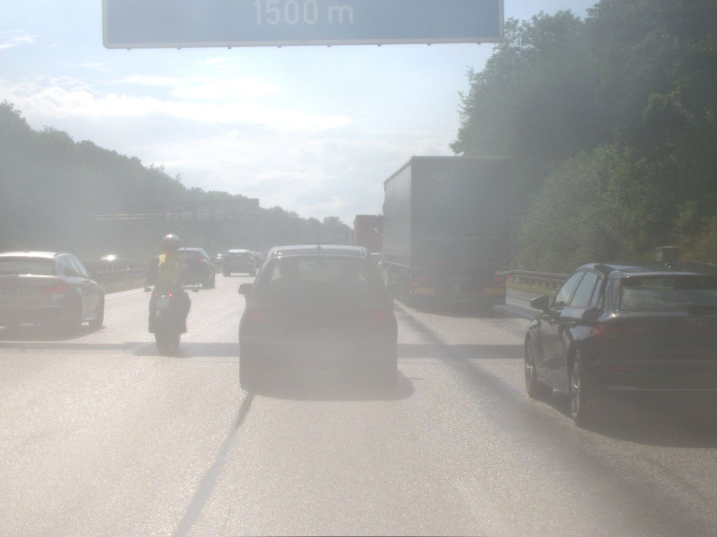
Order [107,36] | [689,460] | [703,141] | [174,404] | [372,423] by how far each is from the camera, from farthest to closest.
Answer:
[703,141] → [107,36] → [174,404] → [372,423] → [689,460]

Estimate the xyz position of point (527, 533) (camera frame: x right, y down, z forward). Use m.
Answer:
(0.91, 1.42, 8.31)

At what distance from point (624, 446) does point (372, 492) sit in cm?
329

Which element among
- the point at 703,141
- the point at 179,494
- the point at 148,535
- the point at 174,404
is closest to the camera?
the point at 148,535

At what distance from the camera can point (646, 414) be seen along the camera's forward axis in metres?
12.6

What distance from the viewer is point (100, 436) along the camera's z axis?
491 inches

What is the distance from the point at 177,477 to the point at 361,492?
1.35 m

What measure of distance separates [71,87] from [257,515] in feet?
75.6

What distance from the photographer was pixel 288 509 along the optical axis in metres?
9.10

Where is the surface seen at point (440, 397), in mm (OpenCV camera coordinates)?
(844, 1325, 15853)

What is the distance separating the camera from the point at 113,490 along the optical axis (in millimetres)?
9642

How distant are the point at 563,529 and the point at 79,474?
11.8ft

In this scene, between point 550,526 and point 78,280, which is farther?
point 78,280

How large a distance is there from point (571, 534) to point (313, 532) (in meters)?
1.39

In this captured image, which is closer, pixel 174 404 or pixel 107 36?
pixel 174 404

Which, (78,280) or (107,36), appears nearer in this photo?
(78,280)

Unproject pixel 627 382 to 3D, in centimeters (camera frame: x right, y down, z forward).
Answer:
(218, 92, 1249)

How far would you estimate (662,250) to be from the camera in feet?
190

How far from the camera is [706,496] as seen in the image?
993 centimetres

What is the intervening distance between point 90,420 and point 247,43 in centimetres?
1805

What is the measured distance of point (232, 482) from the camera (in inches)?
397

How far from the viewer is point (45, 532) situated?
8.25 metres

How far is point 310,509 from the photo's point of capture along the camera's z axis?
9052 millimetres
